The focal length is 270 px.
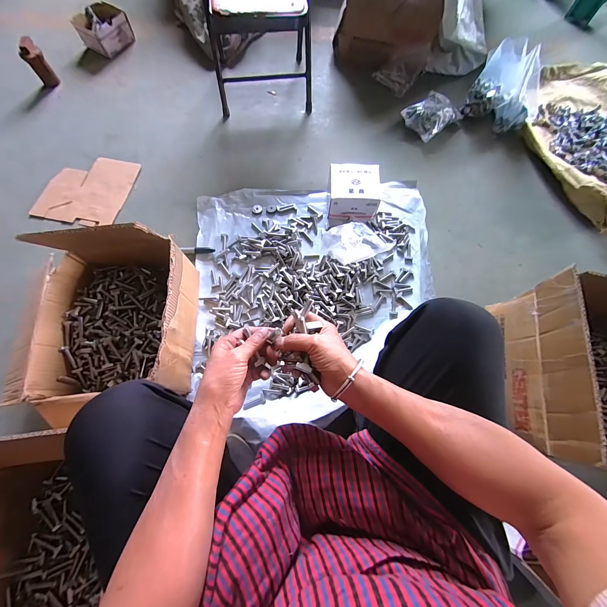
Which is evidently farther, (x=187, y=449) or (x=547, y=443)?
(x=547, y=443)

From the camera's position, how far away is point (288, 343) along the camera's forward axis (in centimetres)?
33.7

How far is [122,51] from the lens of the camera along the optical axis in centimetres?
112.6

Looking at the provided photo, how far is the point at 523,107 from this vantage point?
0.92 metres

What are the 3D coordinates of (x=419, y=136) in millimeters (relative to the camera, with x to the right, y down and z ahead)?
(404, -582, 940)

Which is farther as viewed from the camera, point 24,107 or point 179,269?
point 24,107

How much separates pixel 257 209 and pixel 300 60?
74.8 cm

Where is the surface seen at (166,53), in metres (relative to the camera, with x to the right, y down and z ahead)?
(-0.571, -1.041, 1.121)

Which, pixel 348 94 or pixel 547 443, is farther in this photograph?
pixel 348 94

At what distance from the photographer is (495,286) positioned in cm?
76.2

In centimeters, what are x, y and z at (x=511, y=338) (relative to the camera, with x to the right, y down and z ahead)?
(48.3, 8.0, 62.5)

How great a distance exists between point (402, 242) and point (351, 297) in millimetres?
247

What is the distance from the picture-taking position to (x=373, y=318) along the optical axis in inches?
29.03

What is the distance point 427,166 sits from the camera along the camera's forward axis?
91.2 cm

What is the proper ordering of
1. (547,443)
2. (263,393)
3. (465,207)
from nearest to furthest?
(547,443) → (263,393) → (465,207)

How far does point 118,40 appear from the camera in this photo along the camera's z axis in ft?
3.59

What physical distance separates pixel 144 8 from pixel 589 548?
203.4 centimetres

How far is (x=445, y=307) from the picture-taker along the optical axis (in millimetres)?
348

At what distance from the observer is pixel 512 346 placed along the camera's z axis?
0.61 m

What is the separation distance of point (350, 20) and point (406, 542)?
1.49 meters

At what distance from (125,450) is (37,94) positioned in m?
1.49

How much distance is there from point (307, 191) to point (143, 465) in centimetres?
82.5

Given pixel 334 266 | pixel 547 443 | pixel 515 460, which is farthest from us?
pixel 334 266
